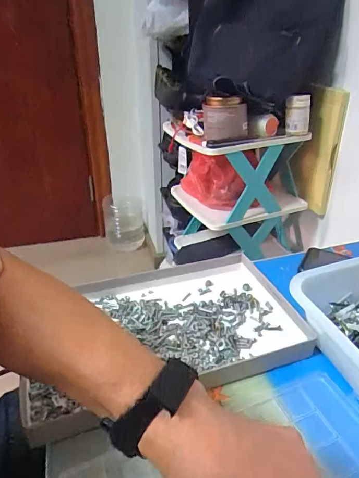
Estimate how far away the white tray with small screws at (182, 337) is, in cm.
43.5
